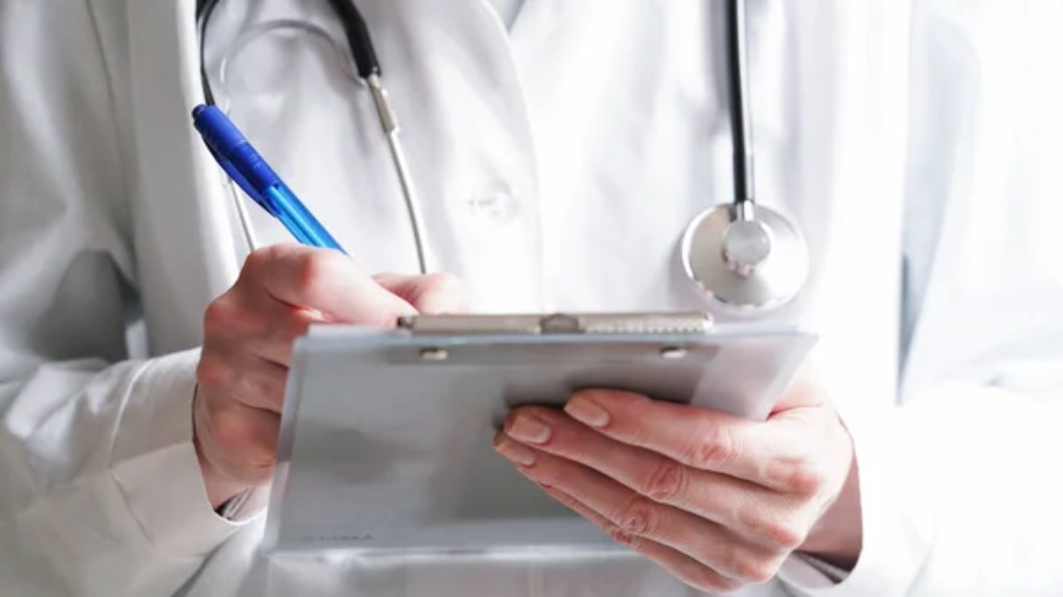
<question>Does the blue pen seen at column 259, row 178 have a width larger than 1.2 in? Return JSON.</question>
<answer>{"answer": false}</answer>
<question>Does the stethoscope chest piece have a width larger than 2.3 in? Return JSON.</question>
<answer>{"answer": false}</answer>
<question>What is the real-world size of the pen clip seen at column 227, row 146 at its longest? Report lengths in inches. Return JSON.</question>
<answer>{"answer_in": 1.9}</answer>
<question>Camera-to-pen clip seen at column 227, row 146 range? Report lengths in inches. Return JSON.</question>
<answer>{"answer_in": 26.9}</answer>
<question>From the stethoscope chest piece seen at column 744, row 257, how far is the clipboard seen at column 449, row 413? Report lengths in inches. Return JSON.</question>
<answer>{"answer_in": 7.2}</answer>
